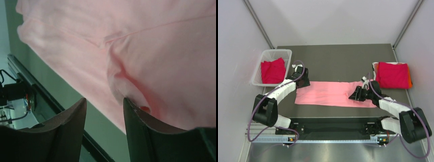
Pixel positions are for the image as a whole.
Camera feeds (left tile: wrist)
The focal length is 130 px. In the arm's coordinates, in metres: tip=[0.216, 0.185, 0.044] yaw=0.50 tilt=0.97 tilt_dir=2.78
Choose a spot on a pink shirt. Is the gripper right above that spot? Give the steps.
Pink shirt: at (118, 44)
Spot straight below the gripper: (117, 96)
Error right in the image: about -0.011 m
Error up in the image: about 0.064 m
Image right, in the arm's axes = (cos(yaw), sin(yaw)) = (cos(0.50), sin(0.50)) = (0.878, 0.479)
Image up, in the arm's axes = (-sin(yaw), cos(yaw)) = (-0.479, 0.878)
Move = error right * image right + error up * image up = -0.011 * (0.878, 0.479) + 0.064 * (-0.479, 0.878) = (-0.040, 0.051) m
Goal = tip + move = (0.216, 0.185) + (-0.040, 0.051) = (0.176, 0.236) m
Length of the move = sqrt((-0.040)^2 + 0.051^2) = 0.065 m
Lined up (within 0.02 m)? 0.065 >= 0.02, so no
